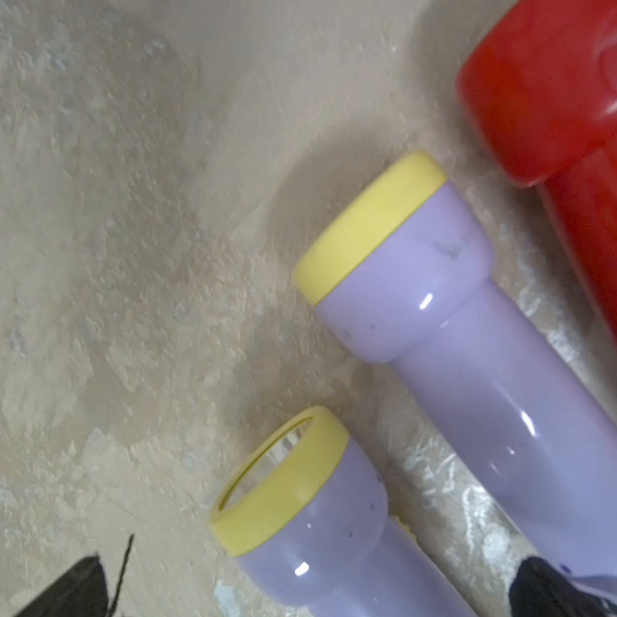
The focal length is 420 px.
Prompt: If the lavender flashlight located at <390, 277> were moved slightly leftward in the frame, would it get farther from the red flashlight located at <589, 121> in the image?
Response: yes

Prompt: If a robot told to pick up whichever of the lavender flashlight located at <390, 277> or the red flashlight located at <589, 121> is on the right grabbed the wrong one, which did it grab?
Response: the lavender flashlight

Prompt: If you crop this photo a little at a time from the top edge, which of the red flashlight located at <589, 121> or the lavender flashlight located at <390, 277> gets cut off first?
Response: the red flashlight

